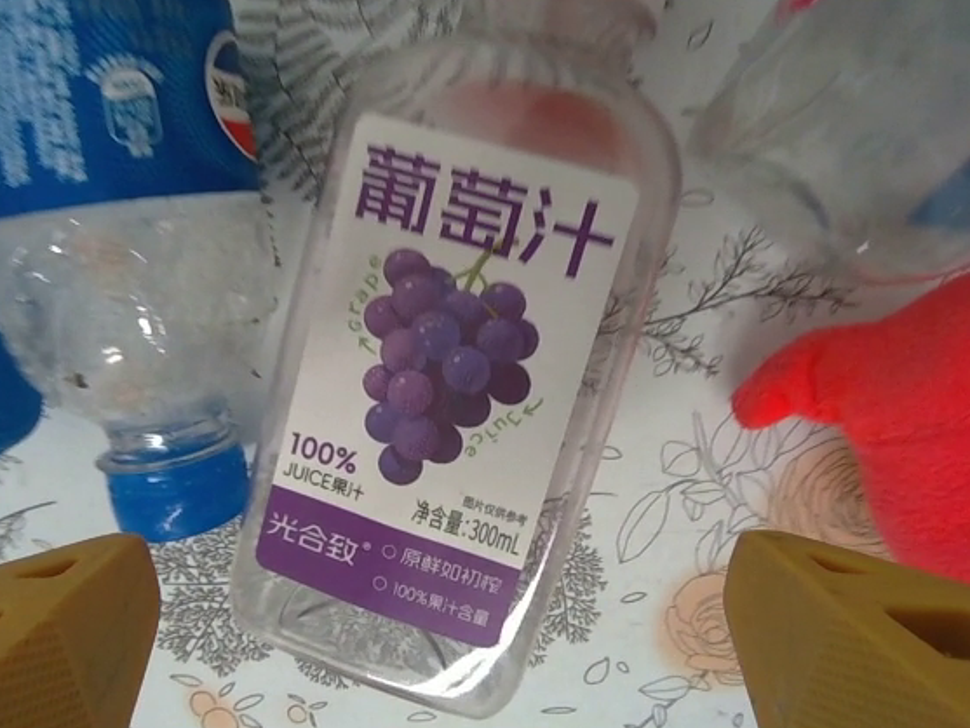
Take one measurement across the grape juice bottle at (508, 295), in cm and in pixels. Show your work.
Physical size ≈ 6.3 cm
Opposite edges: (310, 237), (636, 333)
Size in pixels = √((636 - 310)² + (333 - 237)²) = 340 px
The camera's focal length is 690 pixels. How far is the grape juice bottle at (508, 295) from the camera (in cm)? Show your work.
Depth = focal length · physical size / size in pixels = 690 · 6.3 / 340 = 12.8 cm
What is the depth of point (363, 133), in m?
0.123
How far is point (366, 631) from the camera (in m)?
0.135
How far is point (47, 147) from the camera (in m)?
0.121
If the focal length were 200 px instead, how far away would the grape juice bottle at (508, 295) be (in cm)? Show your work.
Depth = focal length · physical size / size in pixels = 200 · 6.3 / 340 = 3.7 cm
